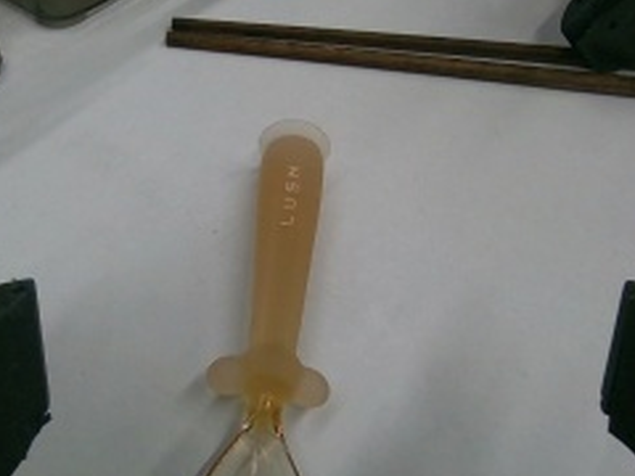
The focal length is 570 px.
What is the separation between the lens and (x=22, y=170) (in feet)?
0.532

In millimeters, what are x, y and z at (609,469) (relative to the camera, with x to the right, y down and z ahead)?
(67, 53, 134)

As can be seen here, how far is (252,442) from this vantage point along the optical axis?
0.385 ft

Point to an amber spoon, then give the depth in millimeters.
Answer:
[281,273], 138 millimeters

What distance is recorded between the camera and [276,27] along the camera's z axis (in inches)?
8.63

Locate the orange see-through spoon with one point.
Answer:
(281, 329)

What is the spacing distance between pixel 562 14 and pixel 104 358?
0.233 metres

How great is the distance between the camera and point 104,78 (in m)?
0.191

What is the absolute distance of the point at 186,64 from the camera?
0.202m

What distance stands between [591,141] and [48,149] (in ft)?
0.587

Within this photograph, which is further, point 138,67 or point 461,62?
point 461,62

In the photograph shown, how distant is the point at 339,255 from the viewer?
0.160 m

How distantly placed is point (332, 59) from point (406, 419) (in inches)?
5.29

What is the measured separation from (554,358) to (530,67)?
0.121m

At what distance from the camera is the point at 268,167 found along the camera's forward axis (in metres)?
0.156

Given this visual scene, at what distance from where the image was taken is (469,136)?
199 mm

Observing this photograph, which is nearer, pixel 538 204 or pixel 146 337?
pixel 146 337

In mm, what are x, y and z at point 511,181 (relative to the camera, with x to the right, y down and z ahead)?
(61, -18, 188)

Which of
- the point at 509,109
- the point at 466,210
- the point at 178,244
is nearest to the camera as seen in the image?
the point at 178,244
